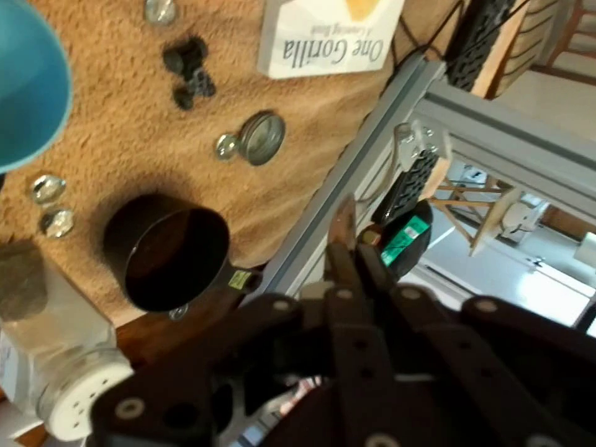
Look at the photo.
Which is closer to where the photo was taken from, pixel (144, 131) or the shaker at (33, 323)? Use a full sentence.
Checking pixel (144, 131) against the shaker at (33, 323), the one with less depth is the shaker at (33, 323).

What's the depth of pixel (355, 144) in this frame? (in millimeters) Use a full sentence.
Pixel (355, 144) lies at roughly 489mm from the camera.

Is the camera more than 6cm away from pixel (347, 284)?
Yes.

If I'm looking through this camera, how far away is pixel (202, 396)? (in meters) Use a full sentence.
Pixel (202, 396) sits 0.088m from the camera.

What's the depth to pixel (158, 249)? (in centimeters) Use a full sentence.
The estimated depth of pixel (158, 249) from the camera is 32.4cm.

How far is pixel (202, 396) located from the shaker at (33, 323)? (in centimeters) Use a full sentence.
The actual distance between pixel (202, 396) and the shaker at (33, 323) is close to 14.6cm.

